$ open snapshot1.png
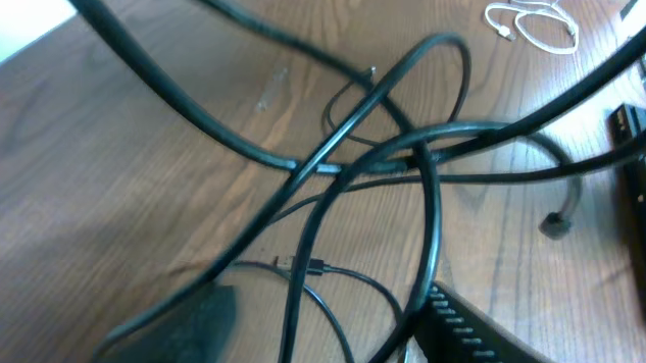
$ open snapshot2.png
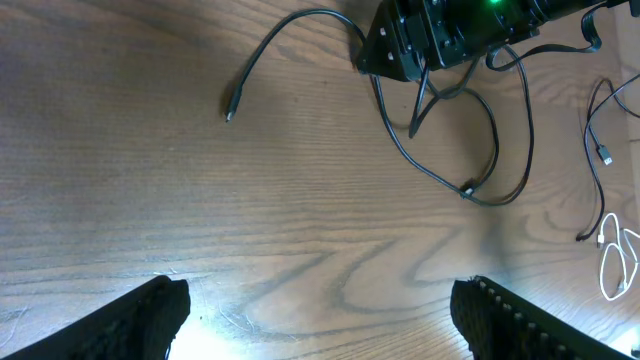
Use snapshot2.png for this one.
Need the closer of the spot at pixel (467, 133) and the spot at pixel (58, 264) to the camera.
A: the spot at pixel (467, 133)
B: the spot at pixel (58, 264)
B: the spot at pixel (58, 264)
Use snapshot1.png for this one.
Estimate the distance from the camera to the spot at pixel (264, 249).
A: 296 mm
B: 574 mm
A: 296 mm
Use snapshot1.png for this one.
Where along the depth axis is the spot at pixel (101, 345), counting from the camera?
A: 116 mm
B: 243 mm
B: 243 mm
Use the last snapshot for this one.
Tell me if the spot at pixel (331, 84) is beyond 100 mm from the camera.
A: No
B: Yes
B: Yes
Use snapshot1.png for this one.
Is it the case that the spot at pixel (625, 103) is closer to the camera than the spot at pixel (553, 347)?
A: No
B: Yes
A: No
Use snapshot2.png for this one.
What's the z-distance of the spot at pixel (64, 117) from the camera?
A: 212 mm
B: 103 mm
A: 212 mm
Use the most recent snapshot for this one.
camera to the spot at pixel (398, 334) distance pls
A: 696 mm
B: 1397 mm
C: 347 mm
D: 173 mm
C: 347 mm
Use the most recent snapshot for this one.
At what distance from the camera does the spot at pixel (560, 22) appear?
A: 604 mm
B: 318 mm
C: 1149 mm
A: 604 mm
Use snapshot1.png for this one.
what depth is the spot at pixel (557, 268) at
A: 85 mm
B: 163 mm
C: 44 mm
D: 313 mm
D: 313 mm
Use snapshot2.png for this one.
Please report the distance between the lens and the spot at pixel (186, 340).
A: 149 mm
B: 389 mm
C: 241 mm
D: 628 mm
C: 241 mm
